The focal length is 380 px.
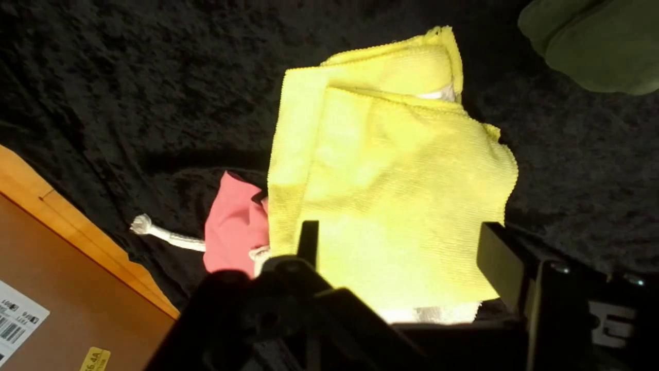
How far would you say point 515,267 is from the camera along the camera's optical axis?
0.433 feet

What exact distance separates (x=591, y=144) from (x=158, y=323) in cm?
55.2

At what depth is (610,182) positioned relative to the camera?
289 millimetres

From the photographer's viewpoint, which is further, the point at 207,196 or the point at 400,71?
the point at 207,196

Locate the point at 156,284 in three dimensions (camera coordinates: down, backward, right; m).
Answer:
(0.130, -0.511, -0.237)

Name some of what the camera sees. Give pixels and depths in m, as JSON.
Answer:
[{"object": "yellow cloth", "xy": [391, 170], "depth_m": 0.269}, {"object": "cardboard box", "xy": [76, 289], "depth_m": 0.478}]

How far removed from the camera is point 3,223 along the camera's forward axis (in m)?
0.455

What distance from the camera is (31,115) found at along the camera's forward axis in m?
0.375

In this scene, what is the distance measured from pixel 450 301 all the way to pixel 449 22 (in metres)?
0.204

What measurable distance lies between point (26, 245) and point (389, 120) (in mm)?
472

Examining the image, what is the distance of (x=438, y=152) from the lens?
26.5 cm

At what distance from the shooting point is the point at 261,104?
12.49 inches

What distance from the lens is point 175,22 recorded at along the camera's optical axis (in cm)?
29.3

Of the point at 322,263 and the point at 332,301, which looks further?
the point at 322,263

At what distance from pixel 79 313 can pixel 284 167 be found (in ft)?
1.182

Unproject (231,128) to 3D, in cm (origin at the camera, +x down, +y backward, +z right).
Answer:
(-5.3, -33.7, -8.9)

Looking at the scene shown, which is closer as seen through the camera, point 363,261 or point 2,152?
point 363,261

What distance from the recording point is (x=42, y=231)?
48.2cm
